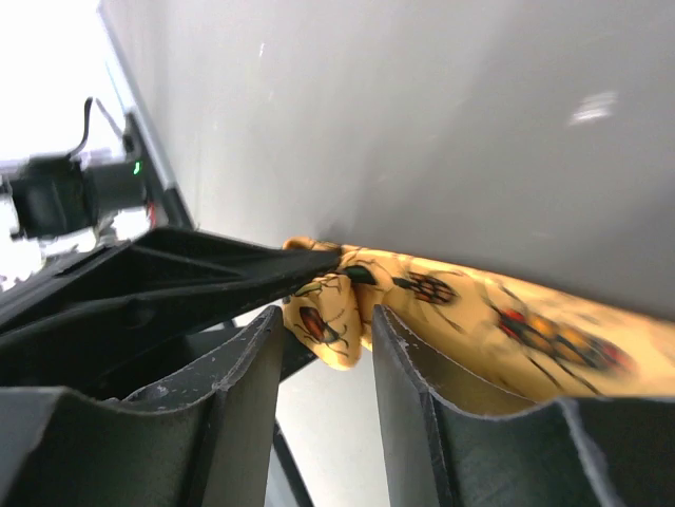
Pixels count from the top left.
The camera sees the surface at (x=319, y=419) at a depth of 9.6 inches.
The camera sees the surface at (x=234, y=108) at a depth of 9.4 inches.
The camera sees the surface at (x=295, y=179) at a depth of 7.7 inches.
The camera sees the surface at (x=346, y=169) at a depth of 6.2 inches.
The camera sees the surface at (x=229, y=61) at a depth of 9.1 inches.
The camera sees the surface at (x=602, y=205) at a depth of 3.2 inches.
